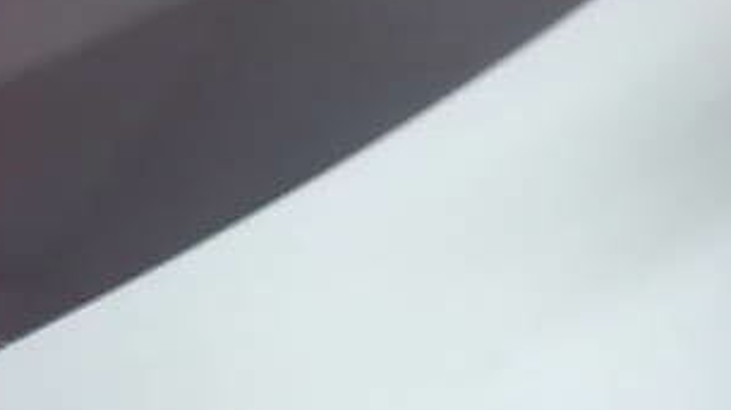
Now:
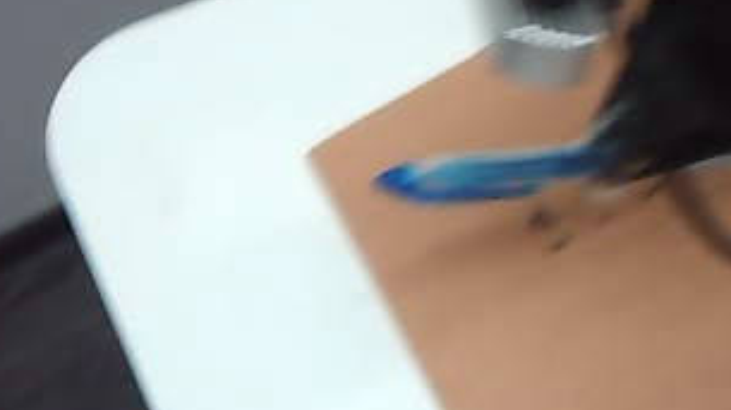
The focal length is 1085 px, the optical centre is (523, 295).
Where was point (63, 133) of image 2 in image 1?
out of view
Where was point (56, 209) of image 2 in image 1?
out of view
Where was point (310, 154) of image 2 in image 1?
out of view
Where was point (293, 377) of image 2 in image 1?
out of view
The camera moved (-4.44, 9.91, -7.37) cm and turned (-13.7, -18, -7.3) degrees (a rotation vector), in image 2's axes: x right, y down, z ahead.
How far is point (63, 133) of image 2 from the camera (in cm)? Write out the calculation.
Same point in image 1: out of view, so can't triangulate
Estimated depth ≈ 47.9 cm
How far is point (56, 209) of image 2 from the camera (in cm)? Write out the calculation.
Same point in image 1: out of view, so can't triangulate
Estimated depth ≈ 117.6 cm
